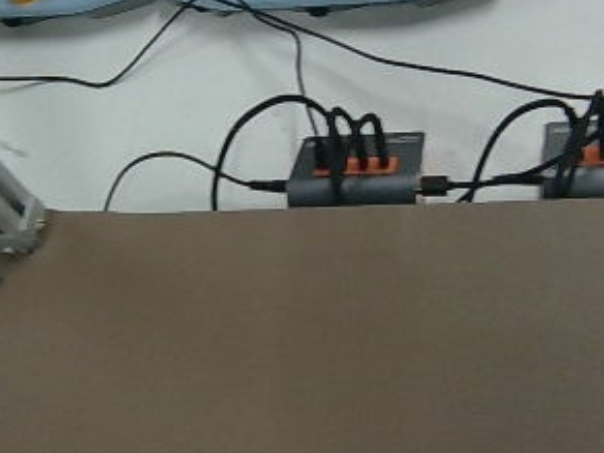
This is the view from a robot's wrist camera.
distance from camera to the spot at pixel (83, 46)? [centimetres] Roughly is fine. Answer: 85 centimetres
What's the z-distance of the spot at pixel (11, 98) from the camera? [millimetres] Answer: 845 millimetres
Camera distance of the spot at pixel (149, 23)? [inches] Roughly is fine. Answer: 33 inches
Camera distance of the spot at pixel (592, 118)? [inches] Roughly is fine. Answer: 24 inches
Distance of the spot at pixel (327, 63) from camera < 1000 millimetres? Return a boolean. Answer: true
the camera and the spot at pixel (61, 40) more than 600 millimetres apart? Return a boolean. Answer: true
